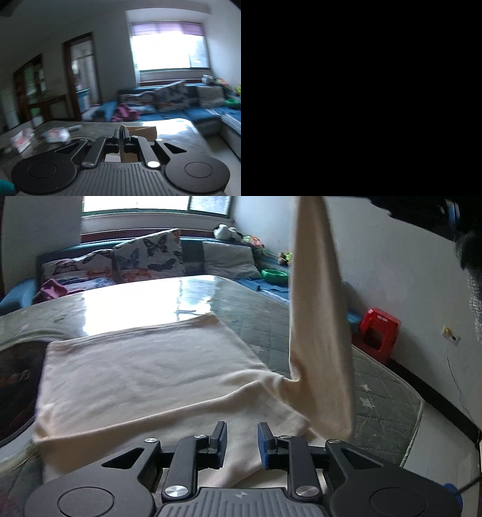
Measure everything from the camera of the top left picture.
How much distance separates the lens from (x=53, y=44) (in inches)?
85.83

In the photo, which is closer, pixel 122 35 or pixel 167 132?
pixel 167 132

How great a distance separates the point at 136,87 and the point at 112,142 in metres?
2.083

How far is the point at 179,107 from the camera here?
1.694 m

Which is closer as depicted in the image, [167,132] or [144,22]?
[167,132]

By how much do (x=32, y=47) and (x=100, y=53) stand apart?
8.024 feet

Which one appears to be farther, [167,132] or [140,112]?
[140,112]

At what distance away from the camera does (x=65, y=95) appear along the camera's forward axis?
8.105 feet

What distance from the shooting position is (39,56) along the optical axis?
7.749ft

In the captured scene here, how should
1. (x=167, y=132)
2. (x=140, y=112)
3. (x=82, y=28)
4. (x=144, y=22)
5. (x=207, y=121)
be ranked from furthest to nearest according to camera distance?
(x=144, y=22) > (x=82, y=28) > (x=140, y=112) > (x=207, y=121) > (x=167, y=132)

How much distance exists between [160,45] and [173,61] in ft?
1.726

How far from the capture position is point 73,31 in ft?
6.588

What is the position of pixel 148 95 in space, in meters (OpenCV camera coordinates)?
(0.473, -0.159, 1.896)

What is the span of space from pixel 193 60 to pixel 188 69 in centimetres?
31.1

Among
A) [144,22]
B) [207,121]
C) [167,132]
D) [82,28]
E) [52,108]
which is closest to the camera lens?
[167,132]

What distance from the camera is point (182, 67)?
2424 millimetres

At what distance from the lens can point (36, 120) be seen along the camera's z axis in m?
3.031

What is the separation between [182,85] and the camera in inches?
67.81

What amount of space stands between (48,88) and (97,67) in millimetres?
1546

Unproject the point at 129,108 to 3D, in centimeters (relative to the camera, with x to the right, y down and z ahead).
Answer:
(14.0, 4.9, 175.4)

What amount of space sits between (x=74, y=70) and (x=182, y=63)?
9.109 ft

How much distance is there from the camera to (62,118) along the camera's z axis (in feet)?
8.626

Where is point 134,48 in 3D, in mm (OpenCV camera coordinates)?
(271, -1138, 2038)
